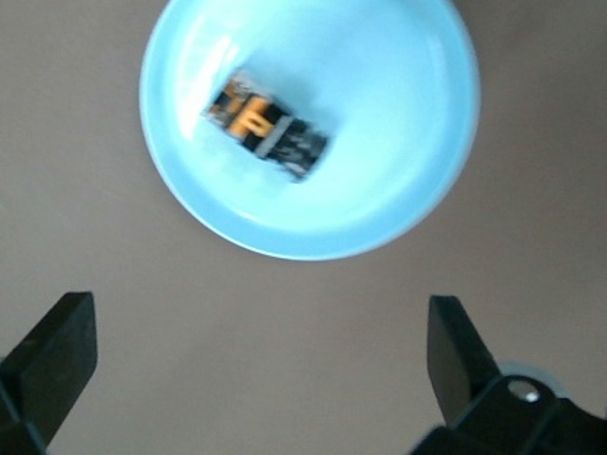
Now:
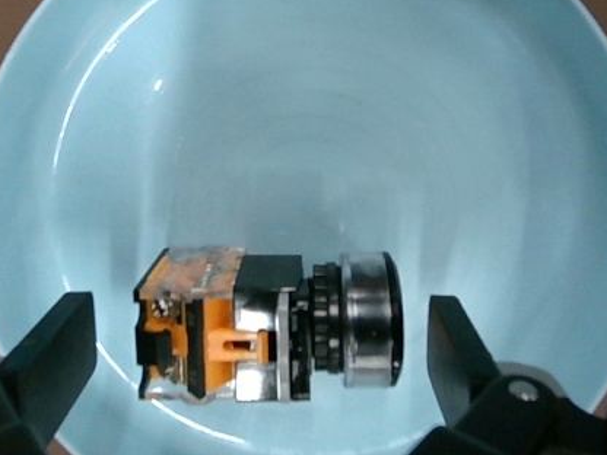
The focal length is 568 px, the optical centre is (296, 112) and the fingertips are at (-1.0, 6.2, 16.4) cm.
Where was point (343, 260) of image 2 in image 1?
[309, 125]
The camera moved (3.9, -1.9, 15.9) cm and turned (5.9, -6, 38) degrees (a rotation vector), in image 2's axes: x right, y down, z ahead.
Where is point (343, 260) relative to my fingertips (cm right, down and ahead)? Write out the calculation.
In image 1: (309, 125)
Lens distortion: small
Corrected for the turn = (309, 125) rotated by (-5.9, 6, -38) degrees = (389, 150)
Parallax in y = 150 - 260 = -110 px
Pixels from centre = 150 - 112 = 38 px
Depth = (focal length * move down - pixels from centre * move ahead) / parallax = (568 * (-1.9) - 38 * 15.9) / (-110) = (-1079.2 - 604.2) / (-110) = -1683.4 / (-110) = 15.3 cm
Right of the camera = (x - centre x) * depth / focal length = (343 - 296) * 15.3 / 568 = 1.3 cm
Down from the camera = (y - centre y) * depth / focal length = (260 - 112) * 15.3 / 568 = 4.0 cm
From the fingertips = (right, down, depth) - fingertips = (1.3, 4.0, 15.3) - (-1.0, 6.2, 16.4) = (2.3, -2.2, -1.1) cm
Between the fingers? no
